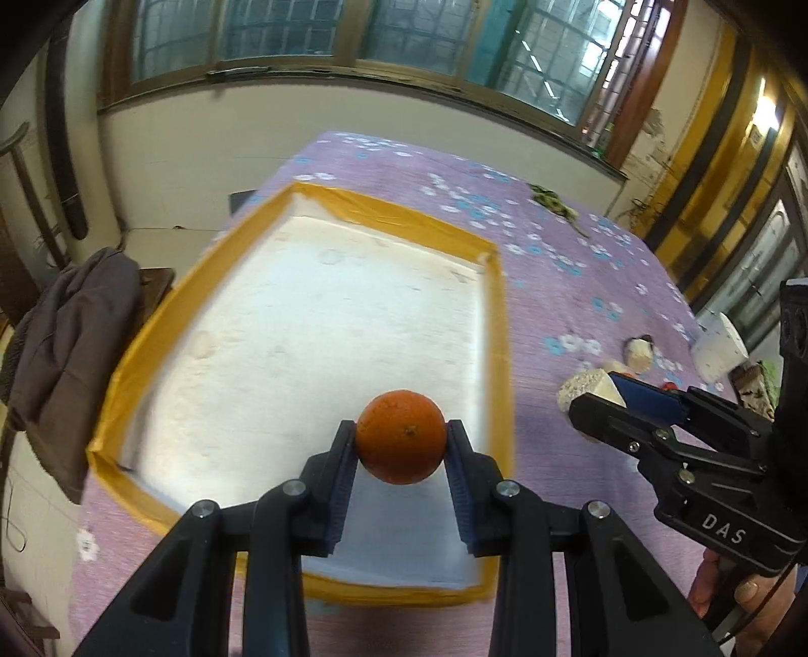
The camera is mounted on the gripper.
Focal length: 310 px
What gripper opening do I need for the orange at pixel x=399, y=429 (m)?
0.032 m.
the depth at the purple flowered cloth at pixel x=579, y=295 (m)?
0.357 m.
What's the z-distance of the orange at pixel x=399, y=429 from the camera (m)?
0.104 m.
